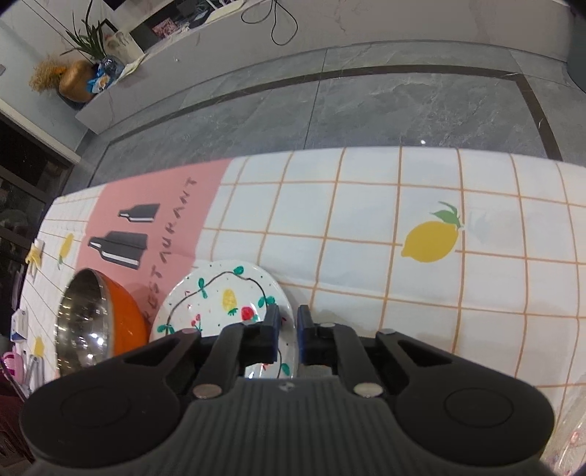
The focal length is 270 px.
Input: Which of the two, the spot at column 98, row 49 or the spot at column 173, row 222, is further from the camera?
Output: the spot at column 98, row 49
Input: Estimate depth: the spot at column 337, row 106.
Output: about 77.3 centimeters
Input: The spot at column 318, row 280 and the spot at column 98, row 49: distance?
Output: about 192.9 centimeters
